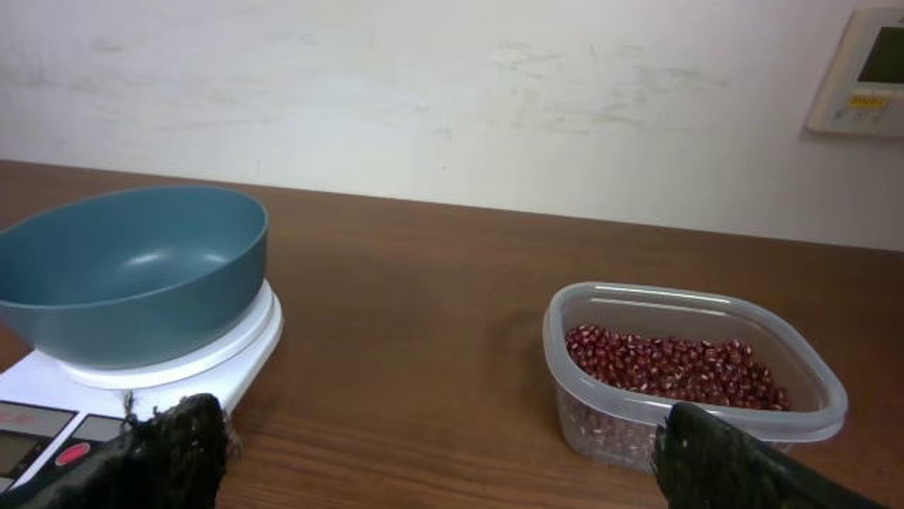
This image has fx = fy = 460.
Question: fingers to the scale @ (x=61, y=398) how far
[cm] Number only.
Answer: 30.8

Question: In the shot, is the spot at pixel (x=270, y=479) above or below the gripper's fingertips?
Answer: below

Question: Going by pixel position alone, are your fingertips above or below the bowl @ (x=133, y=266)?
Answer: below

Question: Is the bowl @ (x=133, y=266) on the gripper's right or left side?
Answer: left

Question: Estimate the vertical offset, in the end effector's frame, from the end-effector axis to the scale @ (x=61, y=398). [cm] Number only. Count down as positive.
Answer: 12.7

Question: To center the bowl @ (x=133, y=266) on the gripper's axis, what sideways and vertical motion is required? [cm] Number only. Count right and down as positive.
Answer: (-25.4, 8.9)

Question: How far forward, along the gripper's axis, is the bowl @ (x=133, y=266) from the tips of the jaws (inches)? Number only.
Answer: 10.0

